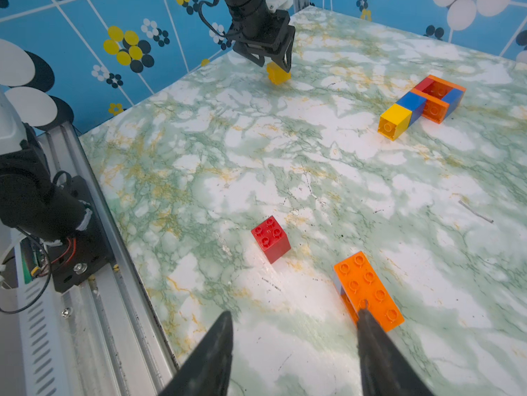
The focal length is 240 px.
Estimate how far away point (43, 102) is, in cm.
48.5
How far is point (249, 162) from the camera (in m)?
0.398
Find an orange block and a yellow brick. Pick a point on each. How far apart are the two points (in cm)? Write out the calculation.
Orange block: pixel (365, 294), depth ≈ 20.9 cm
Yellow brick: pixel (393, 124), depth ≈ 37.0 cm
Offset across the image ≈ 20.6 cm
Depth offset = 37.0 - 20.9 = 16.1 cm
Straight-line distance = √(offset across the image² + depth offset²) = √(20.6² + 16.1²) = 26.1 cm
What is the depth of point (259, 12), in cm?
37.7
